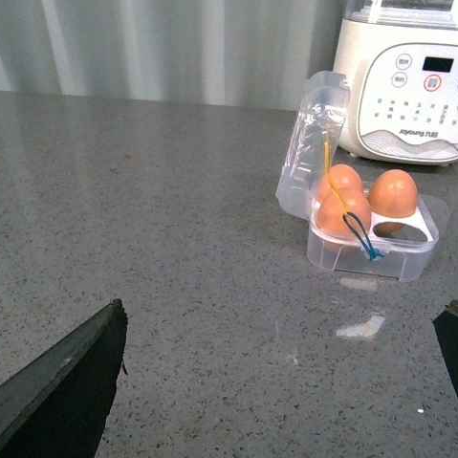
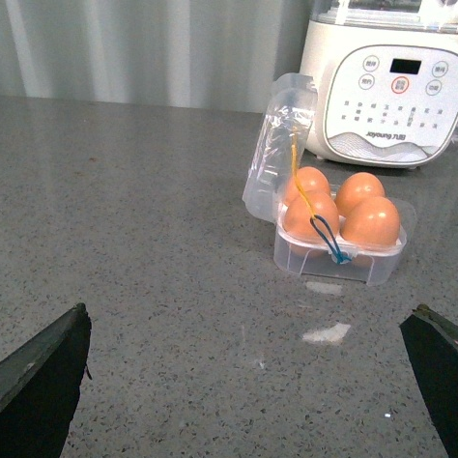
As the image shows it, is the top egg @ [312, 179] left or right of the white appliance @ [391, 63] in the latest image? left
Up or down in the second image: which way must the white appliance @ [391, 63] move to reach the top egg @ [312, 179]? down
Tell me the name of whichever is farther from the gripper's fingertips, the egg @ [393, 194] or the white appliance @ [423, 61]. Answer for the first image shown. white appliance
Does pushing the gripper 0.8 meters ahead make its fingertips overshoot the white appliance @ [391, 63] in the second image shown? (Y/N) Y.
